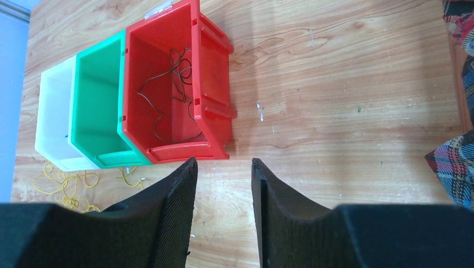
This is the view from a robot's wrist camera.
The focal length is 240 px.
If you swept your gaze across the photo from one side edge to the other, which edge, left or right, should you start from to reach the white bin at <53, 147> as early as possible?
=> left
Compared with the spot now at the image centre, does the white bin at <53, 147> slip out of the picture earlier or later when the camera turns right?
=> earlier
